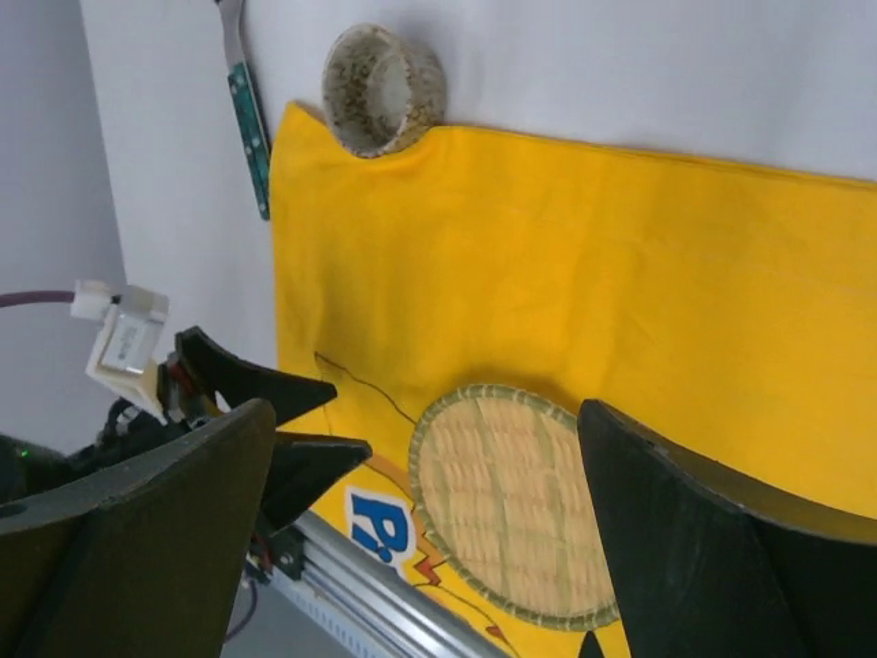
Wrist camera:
Along the gripper's pointing direction, would the cloth at (695, 294) lie beyond a 25 centimetres advance? no
From the jaws, how far left or right is the cloth at (695, 294)? Tell me briefly. Estimate: 13.1 centimetres to the right.
How far must I push the gripper forward so the fingertips line up with the small grey dish at (385, 95)? Tell me briefly. Around 25.5 centimetres forward.
Could you tell me how far to the left or right the small grey dish at (385, 95) is from the fingers? Tell me briefly. Should be 2.9 centimetres to the left.
